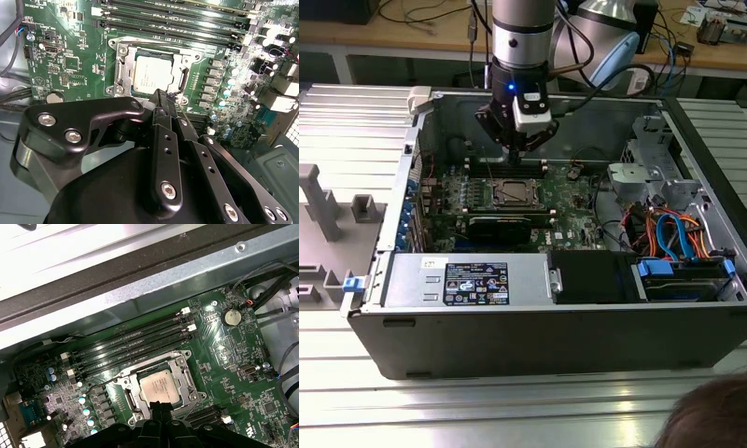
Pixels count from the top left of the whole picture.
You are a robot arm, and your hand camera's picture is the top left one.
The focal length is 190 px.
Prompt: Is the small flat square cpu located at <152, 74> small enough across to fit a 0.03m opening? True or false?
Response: False.

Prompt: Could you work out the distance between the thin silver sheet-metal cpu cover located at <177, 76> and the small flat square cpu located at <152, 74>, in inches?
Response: 1.1in.

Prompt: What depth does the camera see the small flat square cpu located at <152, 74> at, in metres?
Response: 0.208m.

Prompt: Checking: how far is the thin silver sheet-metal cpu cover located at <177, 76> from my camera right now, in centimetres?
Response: 21.0cm.

